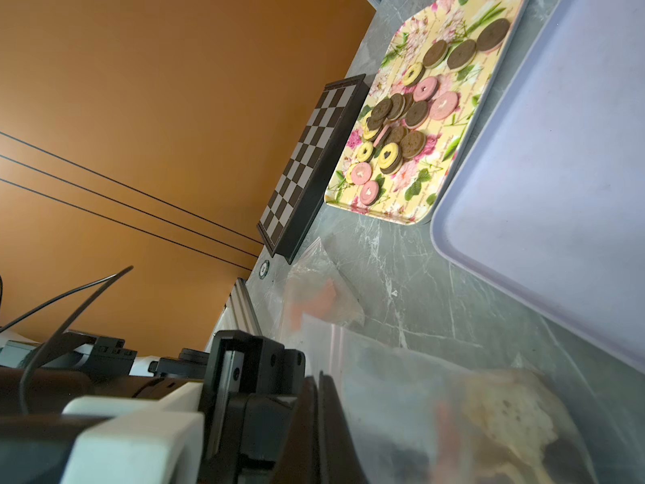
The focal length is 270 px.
What is the direct line distance between the surface at (533, 418) and the surface at (420, 63)?
[1] 190 millimetres
[2] 50 millimetres
[3] 97 millimetres
[4] 370 millimetres
[4] 370 millimetres
How much is the distance from the surface at (453, 211) to the surface at (584, 454)?
[1] 96 millimetres
[2] 167 millimetres
[3] 55 millimetres
[2] 167 millimetres
Range to the surface at (584, 454)?
[1] 571 millimetres
[2] 1140 millimetres
[3] 143 millimetres
[4] 286 millimetres
[3] 143 millimetres
Out of the surface at (552, 81) and the surface at (296, 253), which one is the farther away?
[1] the surface at (296, 253)
[2] the surface at (552, 81)
[1] the surface at (296, 253)
Estimate how far from the lens the surface at (236, 34) is.
[1] 542 millimetres
[2] 325 millimetres
[1] 542 millimetres
Is the surface at (420, 63) at a shallower depth than the surface at (453, 211)?
[1] No
[2] Yes
[1] No
distance camera the surface at (533, 418)
[1] 226 millimetres
[2] 335 millimetres
[3] 497 millimetres
[4] 153 millimetres
[4] 153 millimetres
